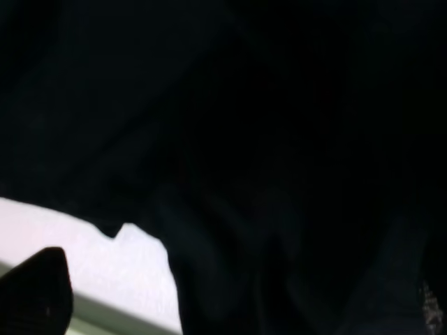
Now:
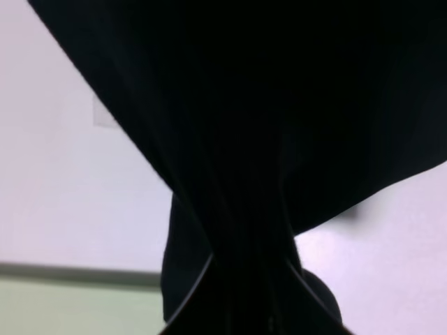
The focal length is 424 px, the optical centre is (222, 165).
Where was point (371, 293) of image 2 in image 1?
out of view
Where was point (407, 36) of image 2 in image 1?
out of view
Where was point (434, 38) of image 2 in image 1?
out of view
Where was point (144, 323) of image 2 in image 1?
out of view
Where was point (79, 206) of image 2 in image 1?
[66, 231]
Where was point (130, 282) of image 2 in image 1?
out of view
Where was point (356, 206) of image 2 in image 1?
out of view
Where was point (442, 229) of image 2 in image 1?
out of view
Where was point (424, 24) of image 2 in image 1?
out of view
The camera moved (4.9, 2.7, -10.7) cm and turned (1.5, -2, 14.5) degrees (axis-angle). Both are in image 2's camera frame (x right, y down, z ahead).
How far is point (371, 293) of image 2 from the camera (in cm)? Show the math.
In image 1: out of view, so can't triangulate
Depth by eye ≈ 28.8 cm
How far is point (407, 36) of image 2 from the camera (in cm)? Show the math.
In image 1: out of view, so can't triangulate
Depth by eye ≈ 23.1 cm
